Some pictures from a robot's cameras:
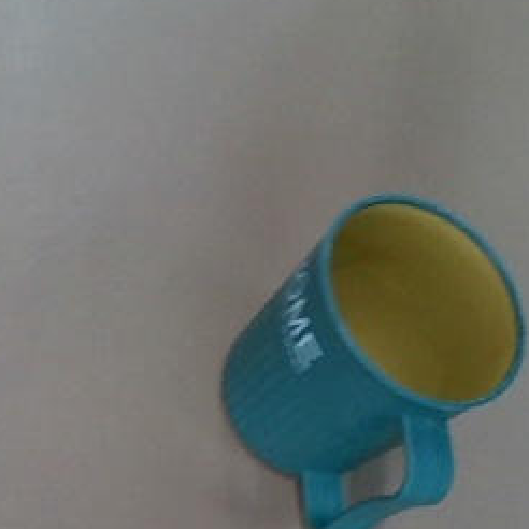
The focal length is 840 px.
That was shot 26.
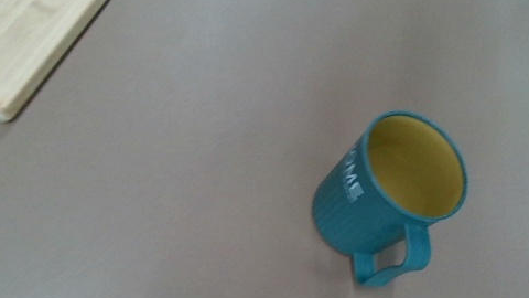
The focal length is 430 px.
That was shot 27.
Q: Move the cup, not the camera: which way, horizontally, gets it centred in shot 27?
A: left
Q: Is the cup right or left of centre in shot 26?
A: right
